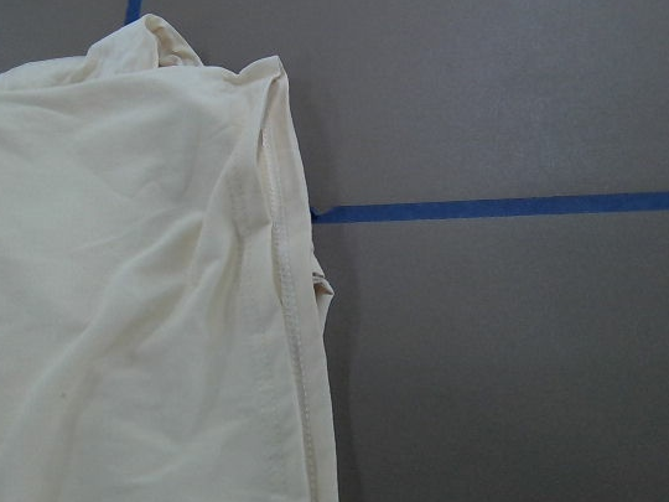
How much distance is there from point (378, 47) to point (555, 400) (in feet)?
0.734

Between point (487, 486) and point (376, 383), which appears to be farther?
point (376, 383)

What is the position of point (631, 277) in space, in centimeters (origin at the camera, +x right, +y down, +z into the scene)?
(14.6, 1.3, 28.5)

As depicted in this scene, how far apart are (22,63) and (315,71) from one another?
208 mm

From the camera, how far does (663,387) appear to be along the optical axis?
10.50 inches

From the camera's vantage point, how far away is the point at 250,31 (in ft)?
1.212

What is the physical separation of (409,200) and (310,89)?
0.096 m

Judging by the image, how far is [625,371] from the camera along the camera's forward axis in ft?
0.890

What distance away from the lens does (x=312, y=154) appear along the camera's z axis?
0.332m

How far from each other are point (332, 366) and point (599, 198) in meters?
0.163

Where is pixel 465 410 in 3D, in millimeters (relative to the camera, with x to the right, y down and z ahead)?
(62, 76, 274)

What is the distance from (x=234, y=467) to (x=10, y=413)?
4.86 inches

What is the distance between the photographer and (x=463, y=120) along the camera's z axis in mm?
326

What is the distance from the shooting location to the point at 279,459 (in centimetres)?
27.3

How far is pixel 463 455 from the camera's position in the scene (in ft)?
0.879

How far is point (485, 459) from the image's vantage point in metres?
0.266

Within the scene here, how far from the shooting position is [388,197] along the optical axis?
0.317 m

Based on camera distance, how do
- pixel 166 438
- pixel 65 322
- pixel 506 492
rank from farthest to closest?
pixel 65 322 → pixel 166 438 → pixel 506 492

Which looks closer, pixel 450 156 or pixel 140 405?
pixel 140 405

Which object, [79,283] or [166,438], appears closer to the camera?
[166,438]

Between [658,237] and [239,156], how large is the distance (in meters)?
0.223

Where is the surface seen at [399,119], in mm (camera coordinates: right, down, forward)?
(38, -76, 332)

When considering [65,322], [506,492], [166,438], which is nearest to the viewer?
[506,492]
